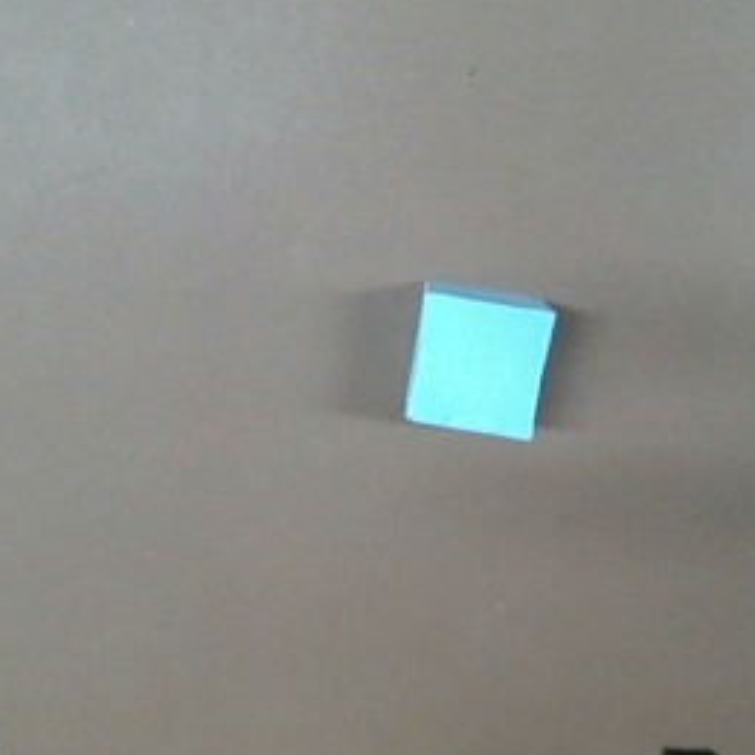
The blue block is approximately 5.9 cm in width.
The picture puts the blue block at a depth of 50.6 cm.
